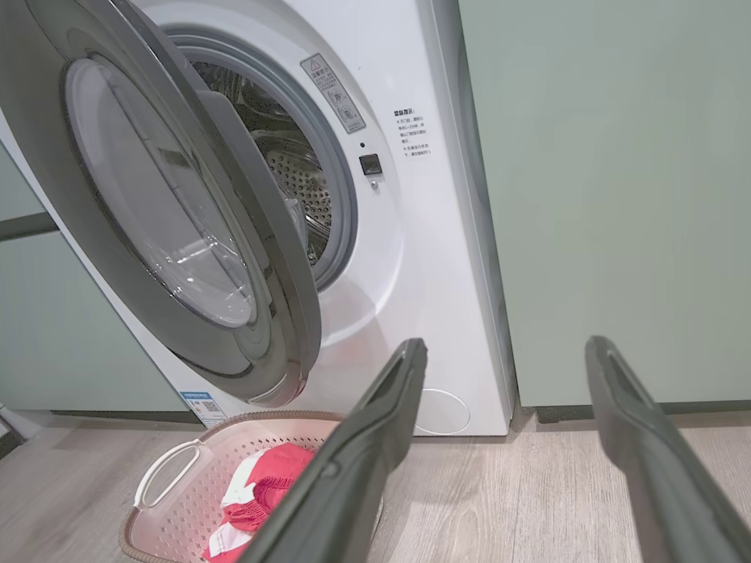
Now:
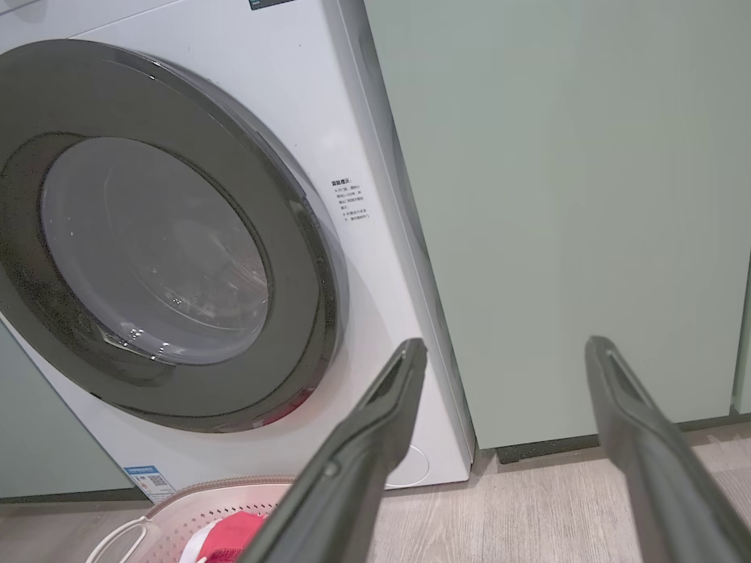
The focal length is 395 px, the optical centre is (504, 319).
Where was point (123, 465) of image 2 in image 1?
[179, 389]
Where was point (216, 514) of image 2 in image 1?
[265, 443]
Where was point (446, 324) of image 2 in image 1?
[500, 276]
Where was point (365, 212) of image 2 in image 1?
[426, 148]
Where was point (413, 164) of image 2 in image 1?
[481, 95]
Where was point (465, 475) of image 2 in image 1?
[504, 430]
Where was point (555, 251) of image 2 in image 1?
[627, 203]
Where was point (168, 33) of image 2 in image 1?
out of view
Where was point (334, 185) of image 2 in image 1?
[396, 115]
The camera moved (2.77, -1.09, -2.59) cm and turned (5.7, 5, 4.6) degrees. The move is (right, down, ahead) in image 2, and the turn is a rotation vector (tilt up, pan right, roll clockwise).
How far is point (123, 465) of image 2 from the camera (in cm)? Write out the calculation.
Same point in image 1: (179, 389)
Lens distortion: too large to triangulate
Estimated depth ≈ 68.5 cm
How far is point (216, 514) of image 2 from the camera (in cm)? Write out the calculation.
Same point in image 1: (265, 443)
Lens distortion: small
Corrected for the turn = (265, 443) rotated by (-5.7, -5, -4.6) degrees = (218, 519)
Parallax in y = 519 - 514 = 5 px, too small to triangulate
Estimated depth ≈ 62.4 cm
